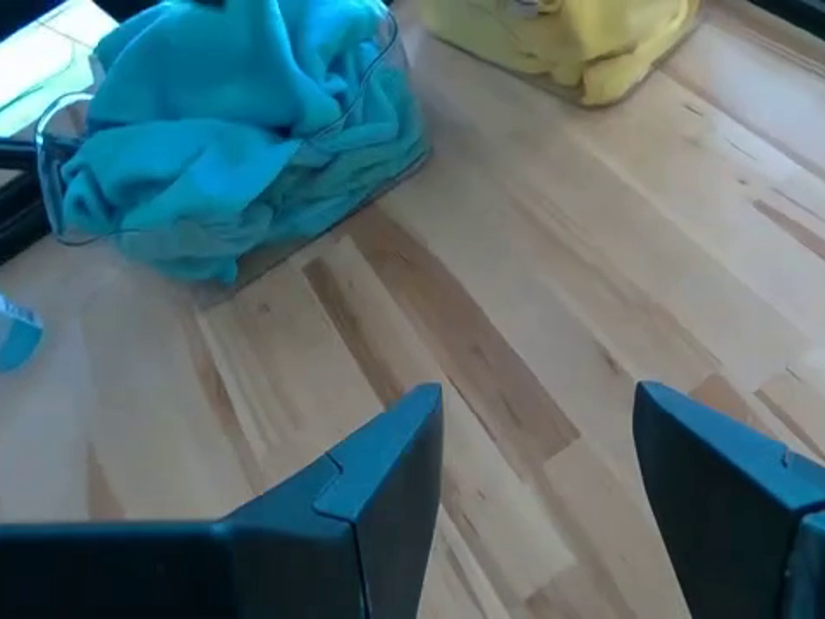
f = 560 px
Q: I need the approach-axis distance from the fingertips to the yellow towel at x=592, y=43. Tell me briefly.
A: Roughly 32.8 centimeters ahead of the tips.
Q: to point at the yellow towel at x=592, y=43 how must the gripper move in left right and up down
Tell me briefly.
A: 5.6 centimeters to the right and 9.4 centimeters up, then it's aligned.
